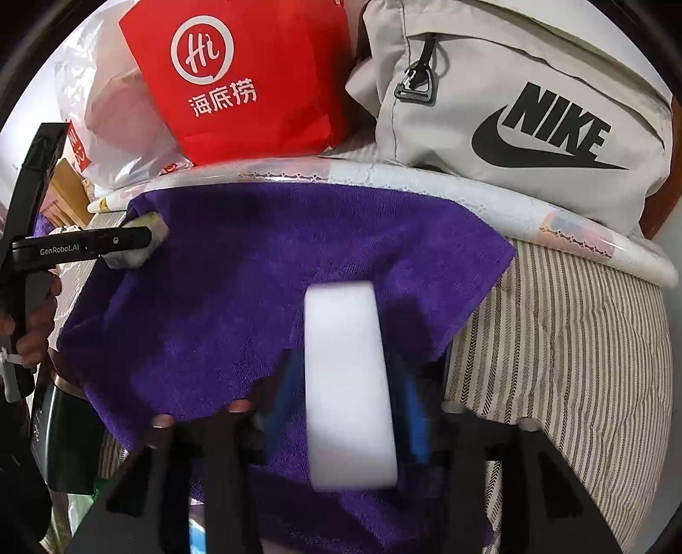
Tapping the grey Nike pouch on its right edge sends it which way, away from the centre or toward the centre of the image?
Toward the centre.
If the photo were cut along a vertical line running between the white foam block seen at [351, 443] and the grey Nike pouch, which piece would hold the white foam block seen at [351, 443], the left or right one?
Left.
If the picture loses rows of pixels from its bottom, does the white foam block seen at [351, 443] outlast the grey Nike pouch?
No.
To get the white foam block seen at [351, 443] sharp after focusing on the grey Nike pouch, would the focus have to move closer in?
Yes.
